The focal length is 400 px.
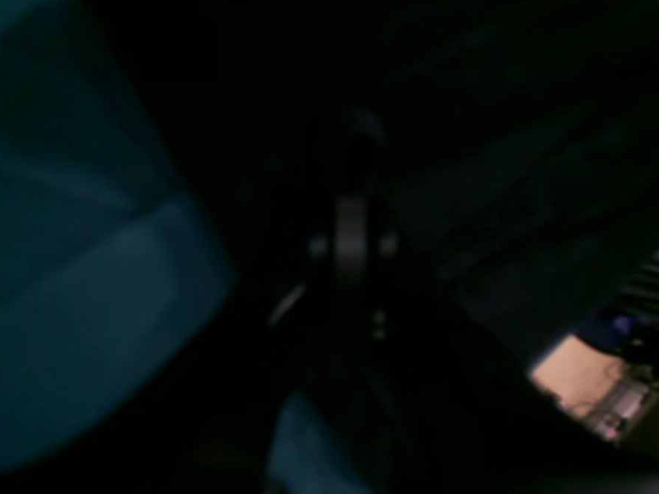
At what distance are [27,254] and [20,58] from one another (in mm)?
49

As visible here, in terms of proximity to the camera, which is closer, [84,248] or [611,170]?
[84,248]

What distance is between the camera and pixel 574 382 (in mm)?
1544

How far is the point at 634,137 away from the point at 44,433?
26.9 centimetres

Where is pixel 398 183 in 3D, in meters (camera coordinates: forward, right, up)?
(0.148, 0.026, 0.023)

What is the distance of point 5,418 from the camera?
0.118m

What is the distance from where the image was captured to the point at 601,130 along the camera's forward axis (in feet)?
0.594

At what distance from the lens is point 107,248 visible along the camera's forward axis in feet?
0.387

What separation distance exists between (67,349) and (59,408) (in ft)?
0.064

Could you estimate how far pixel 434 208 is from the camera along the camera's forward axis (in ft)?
0.512

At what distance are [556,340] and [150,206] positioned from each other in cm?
20.4

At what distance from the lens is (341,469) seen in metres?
0.173

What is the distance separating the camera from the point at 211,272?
5.16 inches

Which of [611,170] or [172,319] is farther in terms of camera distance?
[611,170]

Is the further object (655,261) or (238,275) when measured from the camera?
(655,261)

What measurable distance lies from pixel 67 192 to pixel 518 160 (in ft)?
0.528

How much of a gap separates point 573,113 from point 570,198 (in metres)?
0.038

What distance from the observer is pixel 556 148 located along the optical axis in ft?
0.568

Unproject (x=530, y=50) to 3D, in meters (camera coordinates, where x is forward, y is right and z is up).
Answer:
(0.156, 0.079, 0.077)

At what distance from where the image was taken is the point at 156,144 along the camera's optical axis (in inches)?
4.58

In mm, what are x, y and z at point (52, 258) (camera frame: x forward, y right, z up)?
(113, -75, -3)

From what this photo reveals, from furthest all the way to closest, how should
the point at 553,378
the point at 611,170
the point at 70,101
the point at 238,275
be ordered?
1. the point at 553,378
2. the point at 611,170
3. the point at 238,275
4. the point at 70,101

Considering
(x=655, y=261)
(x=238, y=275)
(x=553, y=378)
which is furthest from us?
(x=553, y=378)
